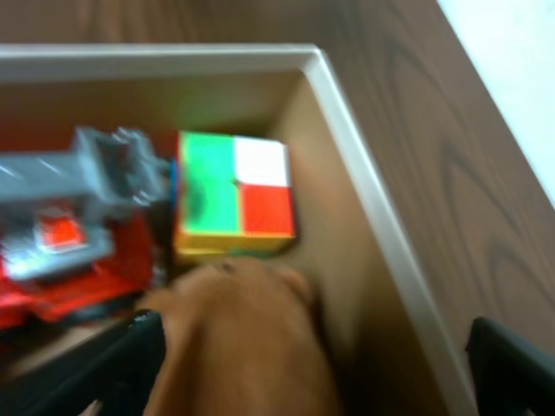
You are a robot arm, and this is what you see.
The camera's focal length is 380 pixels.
gripper to the cube at <236, 209> move?? left right up down fwd back
Give it in centimetres. A rough figure will do. Don't use digits. Left three centimetres / up zero centimetres / forward eight centimetres.
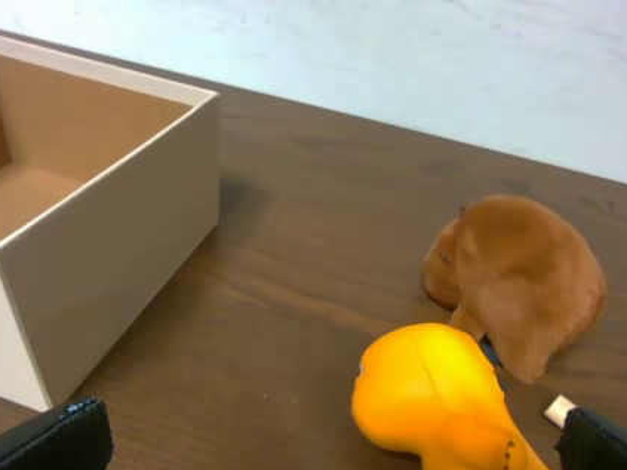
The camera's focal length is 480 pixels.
gripper to the white strip at <89, 68> move?? left right up down fwd back
Give it in centimetres. A rough figure will do. Don't use digits. Left sixteen centimetres / up six centimetres / forward twenty-seven centimetres.
